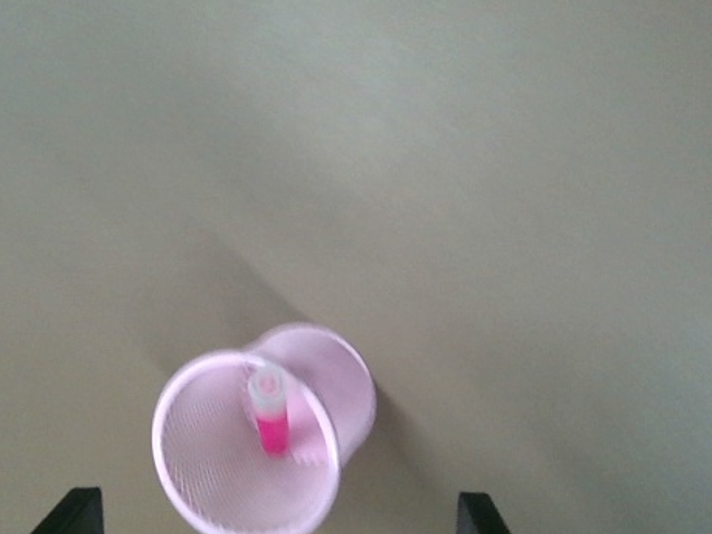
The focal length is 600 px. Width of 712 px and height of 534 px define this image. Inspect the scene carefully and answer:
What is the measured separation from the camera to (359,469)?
13.49 inches

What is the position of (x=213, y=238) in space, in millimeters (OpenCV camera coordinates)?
(-85, -17, 354)

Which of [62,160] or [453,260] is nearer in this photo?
[453,260]

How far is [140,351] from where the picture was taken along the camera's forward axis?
1.221 ft

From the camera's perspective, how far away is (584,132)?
303 mm

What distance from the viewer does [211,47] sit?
34.7 centimetres

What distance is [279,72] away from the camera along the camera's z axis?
0.338m

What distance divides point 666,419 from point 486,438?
0.088 m

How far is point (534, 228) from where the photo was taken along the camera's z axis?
311 mm

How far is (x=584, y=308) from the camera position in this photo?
308 mm

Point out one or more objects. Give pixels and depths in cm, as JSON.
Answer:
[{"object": "pink marker", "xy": [270, 419], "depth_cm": 26.0}, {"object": "pink cup", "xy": [267, 457], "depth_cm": 33.5}]

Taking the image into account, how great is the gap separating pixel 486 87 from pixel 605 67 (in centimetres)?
5.5

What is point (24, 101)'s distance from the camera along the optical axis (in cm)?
38.0

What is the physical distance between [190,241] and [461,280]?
0.528 ft

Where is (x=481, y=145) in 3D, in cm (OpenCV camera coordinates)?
(6.4, -6.2, 31.5)

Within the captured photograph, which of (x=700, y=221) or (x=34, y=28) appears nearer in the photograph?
(x=700, y=221)

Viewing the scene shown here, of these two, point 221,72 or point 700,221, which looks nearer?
point 700,221

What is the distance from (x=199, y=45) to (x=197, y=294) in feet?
0.474
